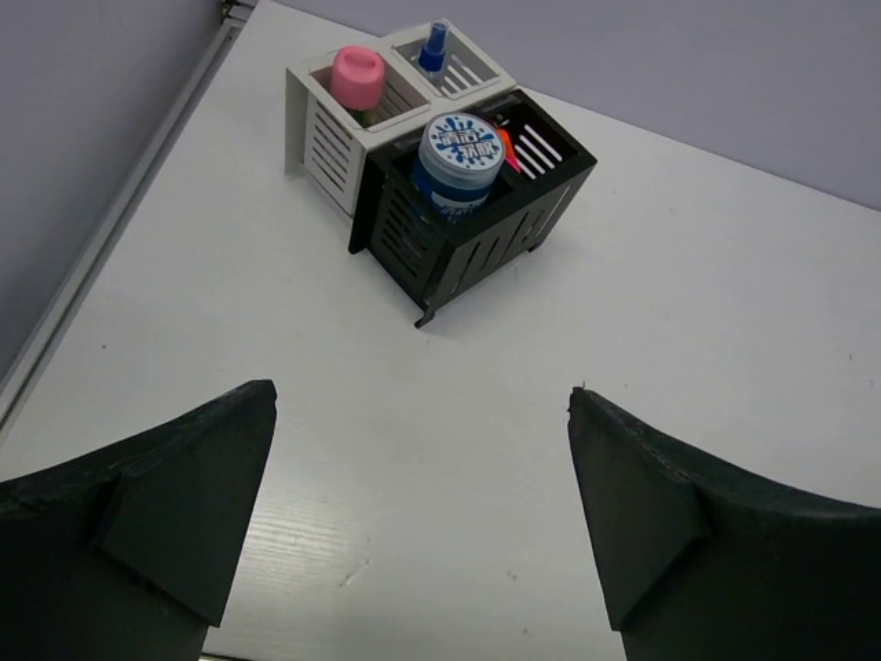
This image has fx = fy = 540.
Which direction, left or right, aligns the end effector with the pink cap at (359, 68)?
left

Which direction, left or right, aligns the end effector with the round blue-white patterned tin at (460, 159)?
right

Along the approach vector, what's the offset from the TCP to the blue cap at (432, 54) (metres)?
0.435 metres in the pointing direction.

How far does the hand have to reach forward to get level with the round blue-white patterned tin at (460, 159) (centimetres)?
I'd say 26.9 centimetres.

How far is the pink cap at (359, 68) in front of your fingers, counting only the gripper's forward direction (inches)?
About 14.2 inches.

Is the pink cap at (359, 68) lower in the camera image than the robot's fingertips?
No.

